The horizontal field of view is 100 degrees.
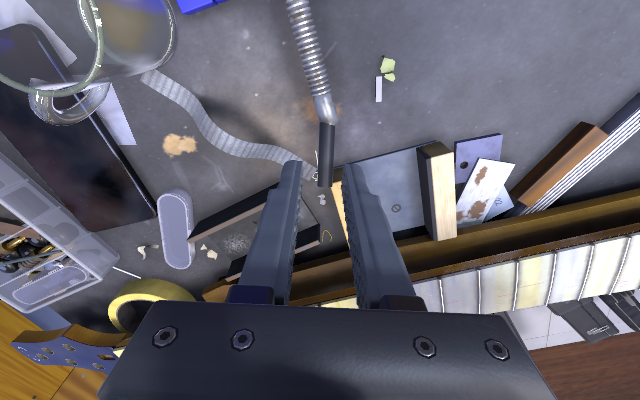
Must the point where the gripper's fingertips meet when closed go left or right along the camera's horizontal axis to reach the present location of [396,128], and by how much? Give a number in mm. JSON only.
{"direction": "right", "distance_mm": 61}

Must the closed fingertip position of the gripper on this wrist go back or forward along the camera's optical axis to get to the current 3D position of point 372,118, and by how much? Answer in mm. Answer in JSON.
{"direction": "forward", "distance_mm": 49}

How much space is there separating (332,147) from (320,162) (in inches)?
0.52

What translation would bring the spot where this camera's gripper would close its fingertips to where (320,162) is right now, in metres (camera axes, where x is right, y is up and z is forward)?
(-0.001, 0.011, 0.024)

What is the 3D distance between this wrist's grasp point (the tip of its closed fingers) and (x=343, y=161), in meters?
0.072

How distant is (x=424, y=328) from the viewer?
59 millimetres

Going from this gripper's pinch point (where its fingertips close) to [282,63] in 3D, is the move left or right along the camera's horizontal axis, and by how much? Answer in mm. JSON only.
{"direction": "left", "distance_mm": 29}

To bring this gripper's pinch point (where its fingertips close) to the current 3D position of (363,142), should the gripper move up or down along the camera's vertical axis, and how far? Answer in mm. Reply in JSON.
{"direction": "up", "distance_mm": 32}

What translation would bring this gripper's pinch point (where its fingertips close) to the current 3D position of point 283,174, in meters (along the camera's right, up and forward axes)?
(-0.021, -0.002, -0.022)

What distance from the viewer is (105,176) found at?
232mm

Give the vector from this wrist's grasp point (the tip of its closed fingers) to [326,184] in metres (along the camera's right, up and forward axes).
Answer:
(0.003, -0.005, 0.026)

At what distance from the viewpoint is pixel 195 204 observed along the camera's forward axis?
0.843 feet

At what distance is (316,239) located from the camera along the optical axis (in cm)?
24.4

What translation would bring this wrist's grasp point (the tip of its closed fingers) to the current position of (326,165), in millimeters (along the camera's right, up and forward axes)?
(3, 9, 23)

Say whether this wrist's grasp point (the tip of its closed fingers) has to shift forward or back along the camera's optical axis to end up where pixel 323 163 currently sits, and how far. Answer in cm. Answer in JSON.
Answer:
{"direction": "forward", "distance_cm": 2.3}

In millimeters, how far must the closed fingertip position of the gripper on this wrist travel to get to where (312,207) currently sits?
95

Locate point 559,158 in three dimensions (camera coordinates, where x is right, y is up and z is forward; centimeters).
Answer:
(19.4, 3.4, 22.1)

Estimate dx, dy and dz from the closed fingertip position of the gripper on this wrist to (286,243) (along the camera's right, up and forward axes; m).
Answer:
(-0.013, -0.031, -0.071)

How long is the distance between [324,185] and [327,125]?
0.041 m
